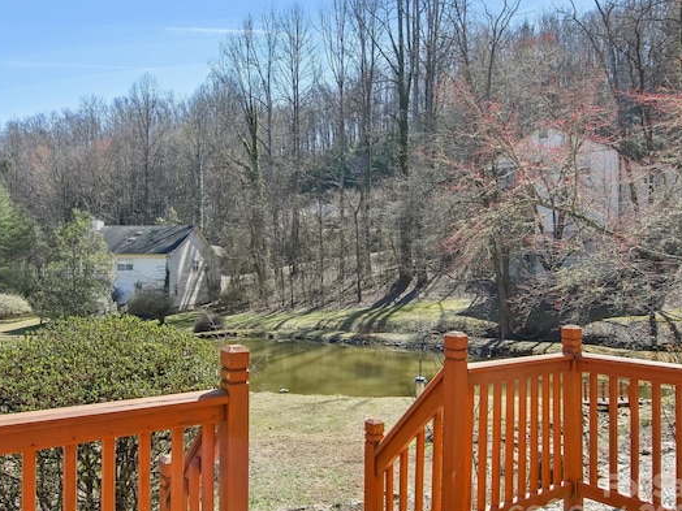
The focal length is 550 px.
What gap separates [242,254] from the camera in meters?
25.0

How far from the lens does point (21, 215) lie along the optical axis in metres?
28.7

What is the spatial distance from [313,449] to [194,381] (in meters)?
3.39

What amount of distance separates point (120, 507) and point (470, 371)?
97.8 inches

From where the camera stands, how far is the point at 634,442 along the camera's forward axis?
9.75 ft

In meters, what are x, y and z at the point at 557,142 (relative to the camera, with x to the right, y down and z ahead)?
(4.54, -2.38, 11.64)

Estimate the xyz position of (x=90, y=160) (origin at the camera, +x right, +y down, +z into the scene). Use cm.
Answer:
(-1690, -641, 3629)

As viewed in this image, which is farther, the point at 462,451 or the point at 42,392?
the point at 42,392

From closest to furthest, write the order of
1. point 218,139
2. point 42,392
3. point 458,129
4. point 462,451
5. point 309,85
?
1. point 462,451
2. point 42,392
3. point 458,129
4. point 309,85
5. point 218,139

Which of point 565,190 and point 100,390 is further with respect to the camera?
point 565,190

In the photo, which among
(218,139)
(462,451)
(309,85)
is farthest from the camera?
(218,139)

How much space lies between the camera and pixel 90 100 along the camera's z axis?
4171 cm

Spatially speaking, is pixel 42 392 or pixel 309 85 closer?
pixel 42 392

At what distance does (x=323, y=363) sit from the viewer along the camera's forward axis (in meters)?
14.7

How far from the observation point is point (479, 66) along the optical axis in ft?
60.3

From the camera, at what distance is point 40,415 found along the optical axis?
5.45 feet

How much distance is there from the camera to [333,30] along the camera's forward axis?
2626 cm

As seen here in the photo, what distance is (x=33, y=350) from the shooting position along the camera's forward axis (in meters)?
3.64

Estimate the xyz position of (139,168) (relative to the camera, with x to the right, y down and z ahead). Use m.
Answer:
(-13.60, -5.90, 36.52)

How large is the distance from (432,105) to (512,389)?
21.5 m

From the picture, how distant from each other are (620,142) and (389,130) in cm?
1770

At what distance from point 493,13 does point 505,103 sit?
12.6 ft

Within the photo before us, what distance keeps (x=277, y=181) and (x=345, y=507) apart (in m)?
22.0
